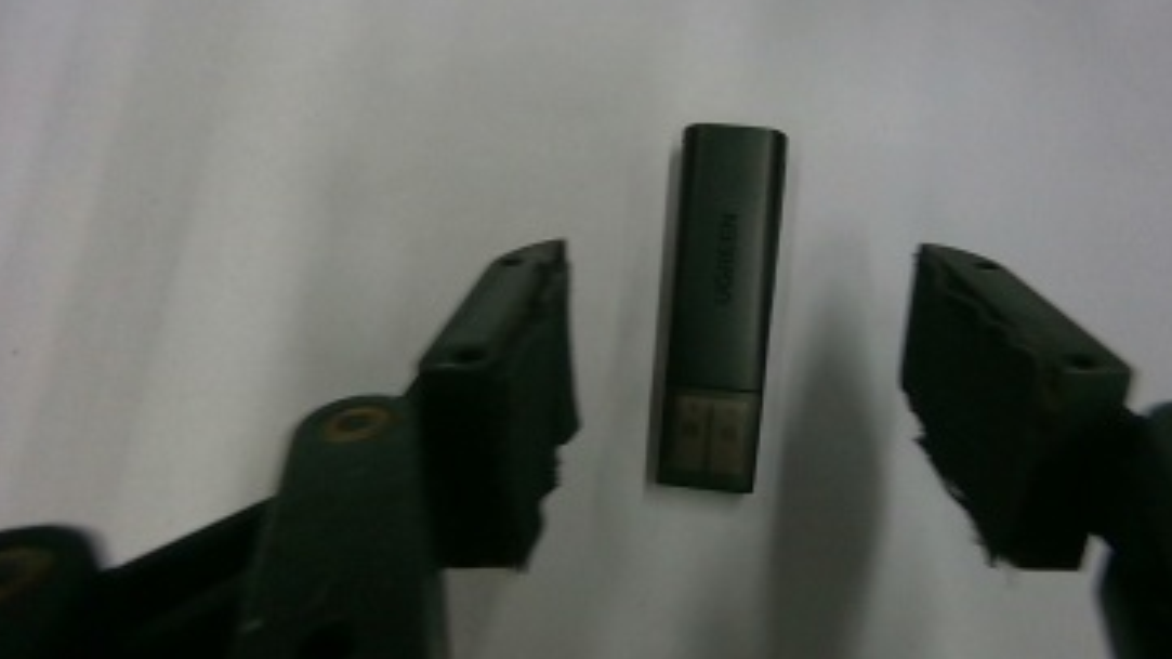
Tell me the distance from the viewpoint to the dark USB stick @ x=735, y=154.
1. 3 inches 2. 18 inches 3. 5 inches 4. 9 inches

3

